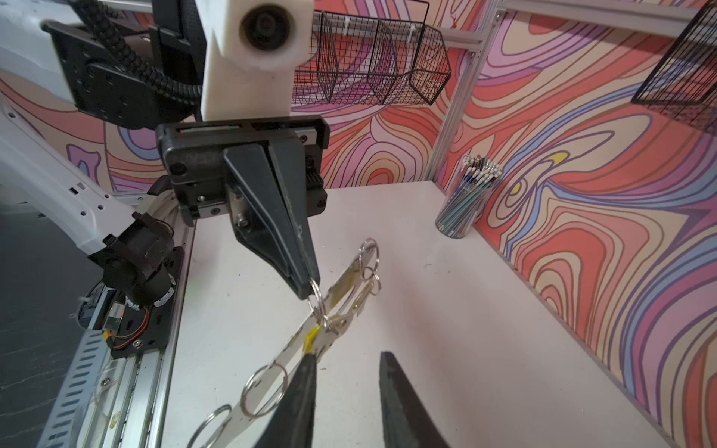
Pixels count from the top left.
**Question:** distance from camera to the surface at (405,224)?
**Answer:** 67.4 cm

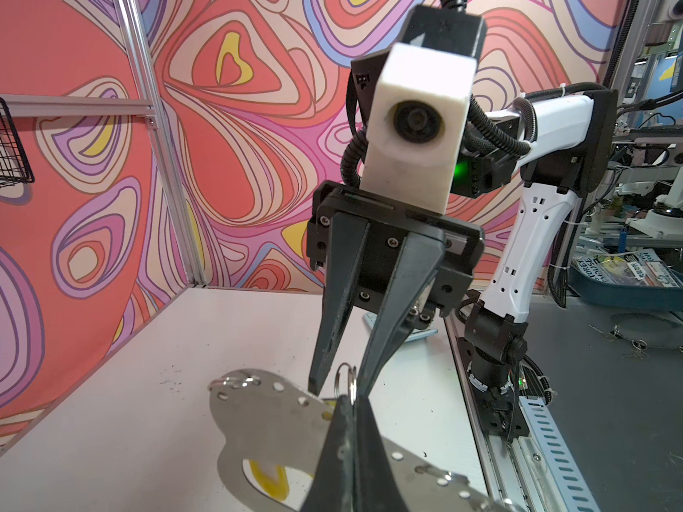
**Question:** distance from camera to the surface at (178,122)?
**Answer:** 74.2 cm

